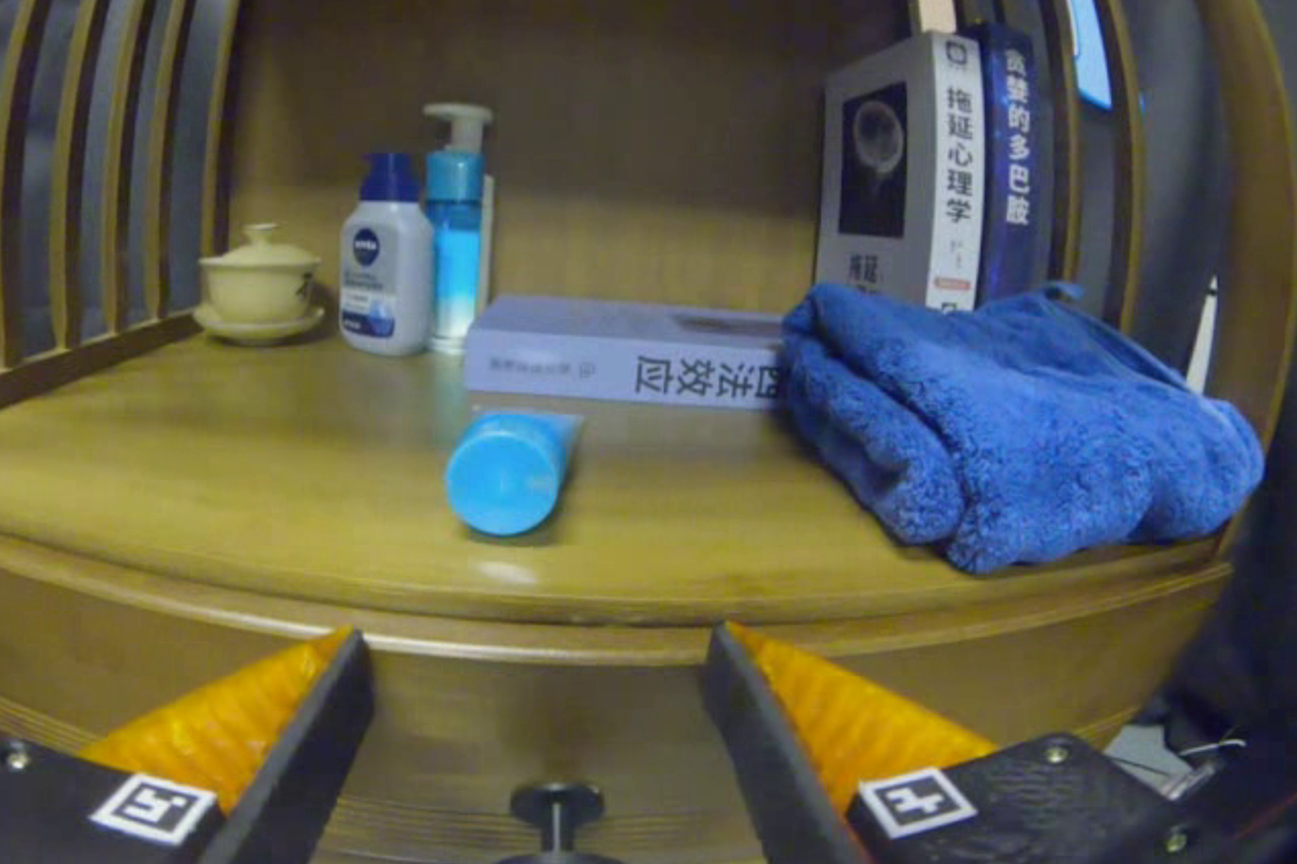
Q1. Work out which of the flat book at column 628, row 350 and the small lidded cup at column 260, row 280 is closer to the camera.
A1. the flat book

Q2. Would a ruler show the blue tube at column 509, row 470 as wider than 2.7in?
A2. no

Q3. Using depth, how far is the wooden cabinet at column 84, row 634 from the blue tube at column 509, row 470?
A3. 13.7cm

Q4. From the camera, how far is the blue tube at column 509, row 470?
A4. 17.7cm

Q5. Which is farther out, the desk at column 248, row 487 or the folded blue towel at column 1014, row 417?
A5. the desk

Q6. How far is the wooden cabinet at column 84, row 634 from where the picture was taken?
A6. 14.4cm

